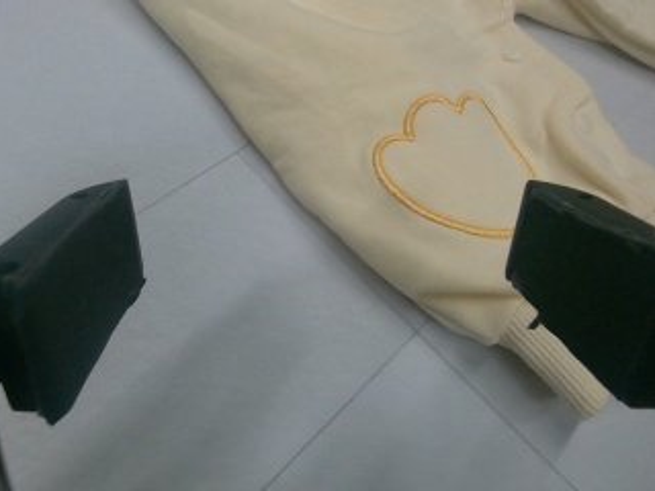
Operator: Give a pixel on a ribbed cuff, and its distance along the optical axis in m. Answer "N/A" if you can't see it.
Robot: column 555, row 369, 0.13m
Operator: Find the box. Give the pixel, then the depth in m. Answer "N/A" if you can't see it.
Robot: N/A
